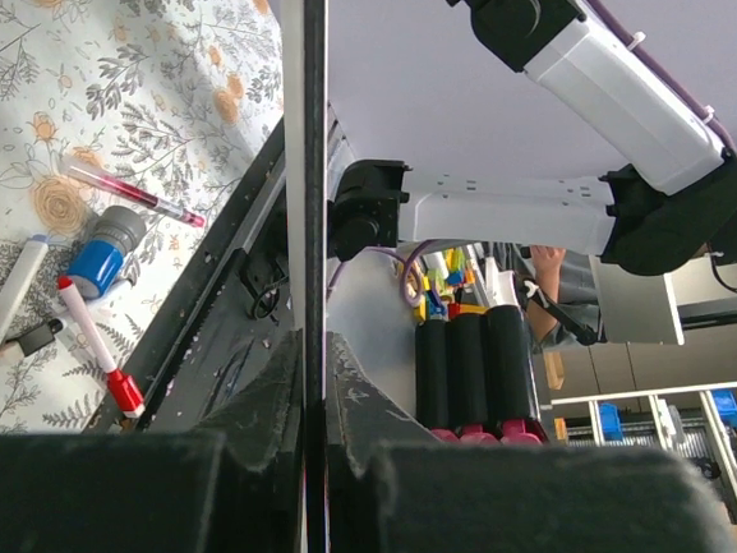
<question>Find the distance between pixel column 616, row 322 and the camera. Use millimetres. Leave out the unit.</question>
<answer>1199</answer>
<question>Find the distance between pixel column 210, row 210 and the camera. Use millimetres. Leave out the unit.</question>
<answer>509</answer>
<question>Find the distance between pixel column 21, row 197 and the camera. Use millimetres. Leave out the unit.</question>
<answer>327</answer>
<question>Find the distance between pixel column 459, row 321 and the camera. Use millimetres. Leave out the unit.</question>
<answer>924</answer>
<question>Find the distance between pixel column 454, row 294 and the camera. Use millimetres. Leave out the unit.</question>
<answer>1192</answer>
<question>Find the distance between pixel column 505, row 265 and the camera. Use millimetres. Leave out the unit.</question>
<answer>1636</answer>
